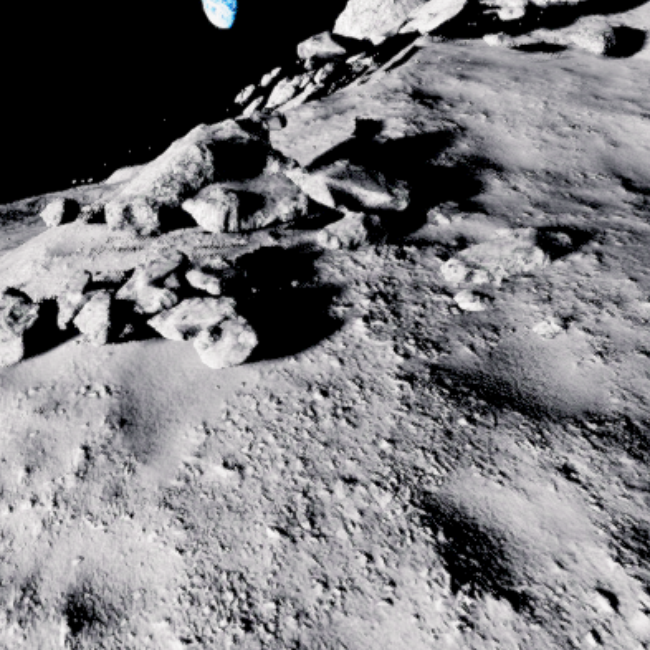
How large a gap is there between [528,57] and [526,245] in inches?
301

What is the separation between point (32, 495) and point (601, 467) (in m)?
3.49

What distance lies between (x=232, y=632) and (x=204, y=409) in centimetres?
166

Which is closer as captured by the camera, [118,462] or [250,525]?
[250,525]

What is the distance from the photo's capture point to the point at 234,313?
4.16 meters

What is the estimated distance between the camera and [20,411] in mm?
4024

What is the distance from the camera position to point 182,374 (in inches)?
160

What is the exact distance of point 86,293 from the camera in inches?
184

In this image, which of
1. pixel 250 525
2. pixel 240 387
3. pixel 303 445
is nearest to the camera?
pixel 250 525

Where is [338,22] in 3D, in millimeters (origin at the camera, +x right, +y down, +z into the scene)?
(312, -9404, 18283)

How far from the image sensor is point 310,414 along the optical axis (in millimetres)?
3534

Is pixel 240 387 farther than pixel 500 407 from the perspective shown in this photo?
Yes

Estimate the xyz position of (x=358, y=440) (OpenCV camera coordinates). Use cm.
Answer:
(20, 74, 329)

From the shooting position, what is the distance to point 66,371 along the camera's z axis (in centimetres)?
434

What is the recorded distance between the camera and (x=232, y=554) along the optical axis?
8.81 feet

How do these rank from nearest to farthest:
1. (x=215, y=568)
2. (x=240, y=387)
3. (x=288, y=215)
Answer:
(x=215, y=568) → (x=240, y=387) → (x=288, y=215)

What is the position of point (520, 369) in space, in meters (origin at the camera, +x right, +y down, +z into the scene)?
(1.31, 0.32, 3.69)

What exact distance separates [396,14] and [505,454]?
1723cm

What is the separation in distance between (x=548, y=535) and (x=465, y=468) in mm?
553

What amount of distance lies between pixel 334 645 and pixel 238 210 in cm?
399

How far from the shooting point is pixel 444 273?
4818mm

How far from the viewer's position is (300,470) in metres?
3.13

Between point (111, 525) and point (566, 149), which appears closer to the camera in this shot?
point (111, 525)
